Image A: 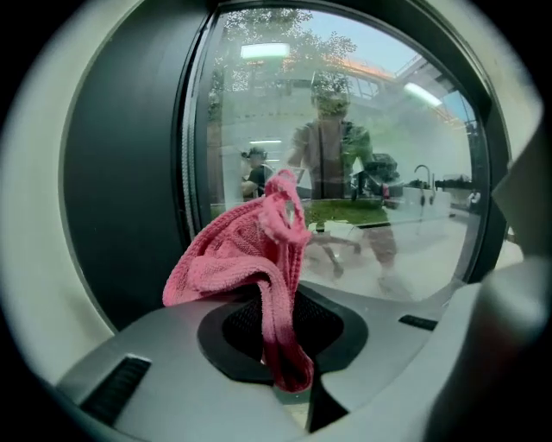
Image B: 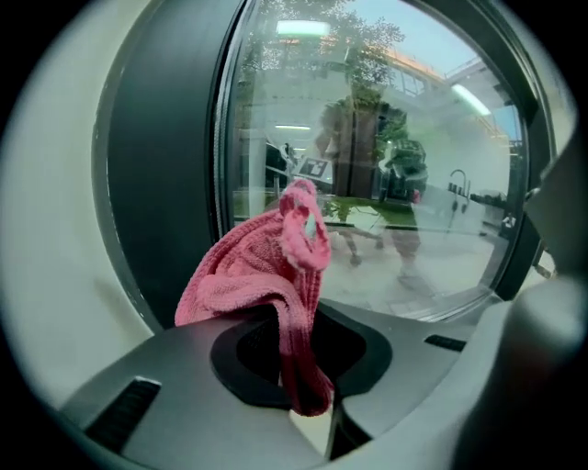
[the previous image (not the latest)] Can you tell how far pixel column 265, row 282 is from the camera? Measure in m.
0.082
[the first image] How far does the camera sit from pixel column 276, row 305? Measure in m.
0.079
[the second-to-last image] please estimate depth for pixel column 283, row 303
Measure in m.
0.079
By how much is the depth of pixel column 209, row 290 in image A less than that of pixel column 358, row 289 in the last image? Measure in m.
0.584
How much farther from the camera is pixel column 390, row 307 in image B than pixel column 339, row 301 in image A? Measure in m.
0.465
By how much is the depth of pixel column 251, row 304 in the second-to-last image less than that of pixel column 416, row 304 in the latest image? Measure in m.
0.443
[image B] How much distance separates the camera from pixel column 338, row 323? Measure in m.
0.063
